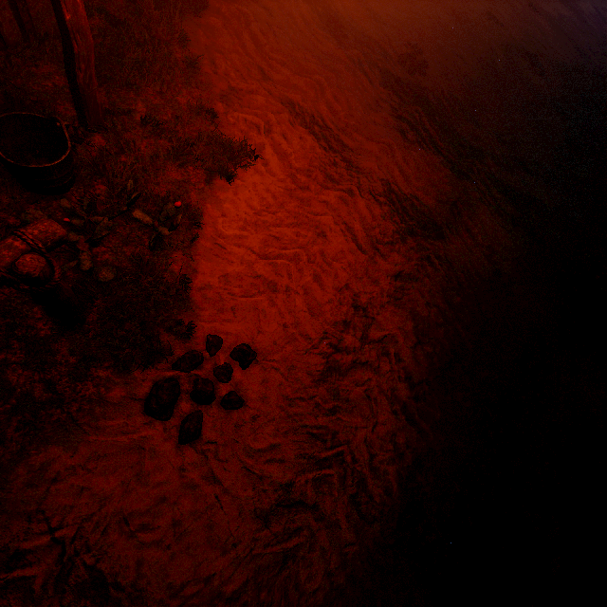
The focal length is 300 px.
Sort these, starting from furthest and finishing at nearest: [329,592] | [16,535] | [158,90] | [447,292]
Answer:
1. [447,292]
2. [158,90]
3. [329,592]
4. [16,535]

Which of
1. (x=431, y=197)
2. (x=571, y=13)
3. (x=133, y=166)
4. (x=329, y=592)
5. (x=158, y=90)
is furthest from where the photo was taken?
(x=571, y=13)

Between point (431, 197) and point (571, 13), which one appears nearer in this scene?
point (431, 197)

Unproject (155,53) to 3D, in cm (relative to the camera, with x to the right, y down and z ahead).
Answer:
(-165, -278, 338)

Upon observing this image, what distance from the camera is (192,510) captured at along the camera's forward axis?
6.98 feet

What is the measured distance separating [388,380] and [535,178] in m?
5.99

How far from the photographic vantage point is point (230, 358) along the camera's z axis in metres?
2.61

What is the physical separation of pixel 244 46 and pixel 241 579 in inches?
228

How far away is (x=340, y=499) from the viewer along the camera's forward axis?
2547 millimetres

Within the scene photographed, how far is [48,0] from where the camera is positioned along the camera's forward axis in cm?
278

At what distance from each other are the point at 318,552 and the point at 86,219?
321 cm

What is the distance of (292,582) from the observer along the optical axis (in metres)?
2.22

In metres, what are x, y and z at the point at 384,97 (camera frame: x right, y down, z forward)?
(1.36, -3.47, 5.10)

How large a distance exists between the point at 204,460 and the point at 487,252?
470 cm

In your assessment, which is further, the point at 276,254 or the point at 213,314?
the point at 276,254

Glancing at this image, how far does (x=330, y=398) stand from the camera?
282 centimetres

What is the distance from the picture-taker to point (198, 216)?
2.87 metres

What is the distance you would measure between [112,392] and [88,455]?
41 cm

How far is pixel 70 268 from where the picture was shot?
2.14m

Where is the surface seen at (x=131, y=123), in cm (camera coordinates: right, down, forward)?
(-171, -179, 302)

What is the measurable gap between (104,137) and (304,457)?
3.47 metres

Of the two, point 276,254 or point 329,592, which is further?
point 276,254

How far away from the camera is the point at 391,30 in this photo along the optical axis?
6.11 metres
